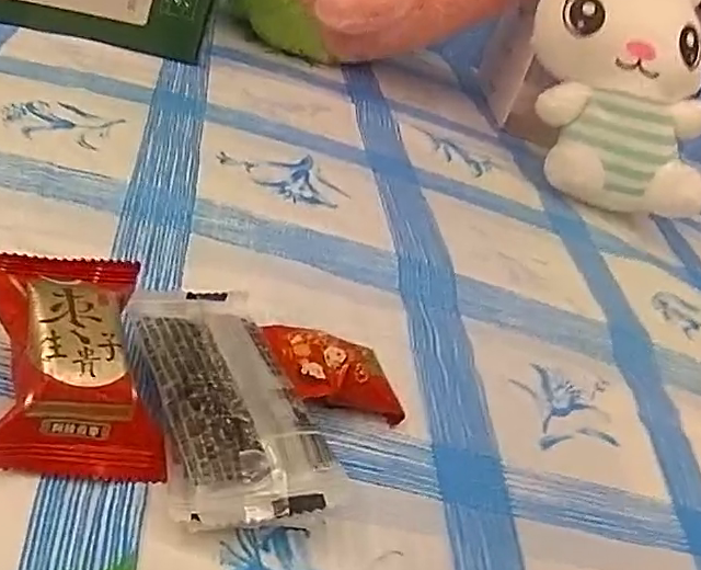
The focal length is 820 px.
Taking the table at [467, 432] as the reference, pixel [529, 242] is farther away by 0.151 m.
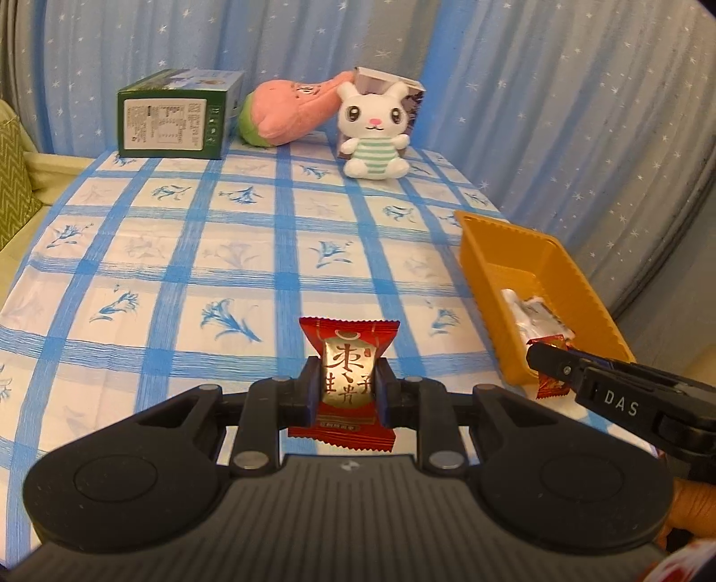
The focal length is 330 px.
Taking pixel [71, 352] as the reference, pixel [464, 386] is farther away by 0.092 m.
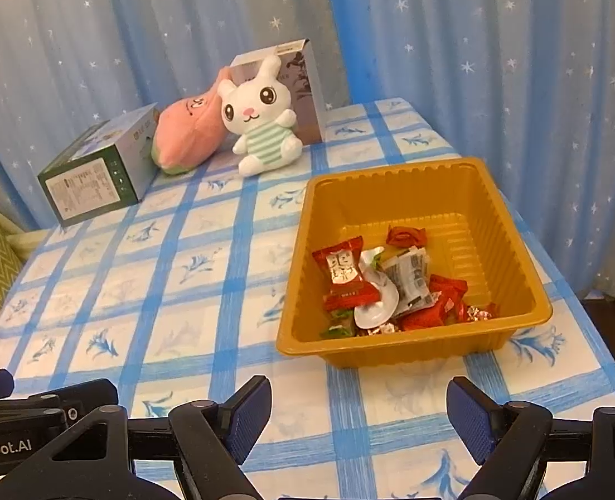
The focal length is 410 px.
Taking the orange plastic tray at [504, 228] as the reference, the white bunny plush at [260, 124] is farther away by 0.300 m.
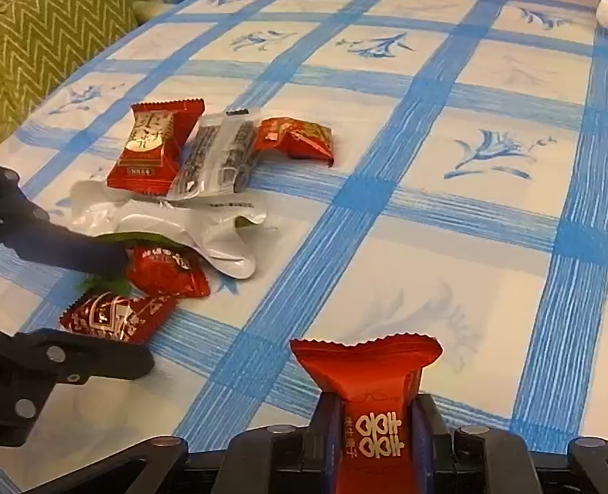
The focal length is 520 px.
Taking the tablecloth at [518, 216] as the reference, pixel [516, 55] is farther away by 0.116 m.
